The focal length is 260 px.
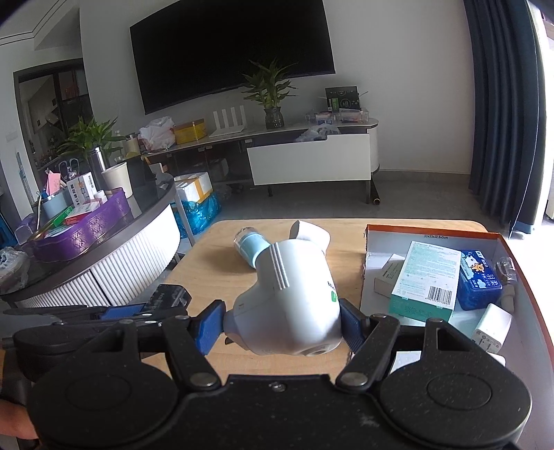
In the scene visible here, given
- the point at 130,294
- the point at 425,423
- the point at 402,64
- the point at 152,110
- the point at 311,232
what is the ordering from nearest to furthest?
1. the point at 425,423
2. the point at 311,232
3. the point at 130,294
4. the point at 402,64
5. the point at 152,110

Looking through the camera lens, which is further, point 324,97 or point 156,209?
point 324,97

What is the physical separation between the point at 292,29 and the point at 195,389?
1.601 metres

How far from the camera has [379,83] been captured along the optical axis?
3.915 feet

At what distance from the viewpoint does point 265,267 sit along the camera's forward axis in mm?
117

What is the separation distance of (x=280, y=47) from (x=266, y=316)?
1.545m

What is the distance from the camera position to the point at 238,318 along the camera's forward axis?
0.117 meters

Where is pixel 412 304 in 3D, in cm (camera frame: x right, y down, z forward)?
(13.2, 6.0, 22.5)

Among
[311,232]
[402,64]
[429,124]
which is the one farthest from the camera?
[429,124]

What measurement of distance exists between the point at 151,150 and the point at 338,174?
1.151m

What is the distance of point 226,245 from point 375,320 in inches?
15.87

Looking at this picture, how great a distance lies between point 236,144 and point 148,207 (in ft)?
3.396

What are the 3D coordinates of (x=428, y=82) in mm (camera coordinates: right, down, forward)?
(864, -923, 1088)

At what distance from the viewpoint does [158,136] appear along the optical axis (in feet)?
4.584

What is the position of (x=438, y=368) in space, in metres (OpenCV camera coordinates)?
(0.044, 0.034, 0.055)

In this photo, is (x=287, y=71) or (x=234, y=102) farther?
(x=234, y=102)

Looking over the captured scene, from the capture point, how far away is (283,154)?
45.99 inches

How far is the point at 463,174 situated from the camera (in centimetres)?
131.9

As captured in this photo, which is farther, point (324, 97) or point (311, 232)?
point (324, 97)

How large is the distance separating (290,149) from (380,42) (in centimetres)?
87.3

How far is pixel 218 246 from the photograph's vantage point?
1.543ft

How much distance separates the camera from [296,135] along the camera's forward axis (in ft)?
3.916

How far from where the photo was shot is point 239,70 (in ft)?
4.188
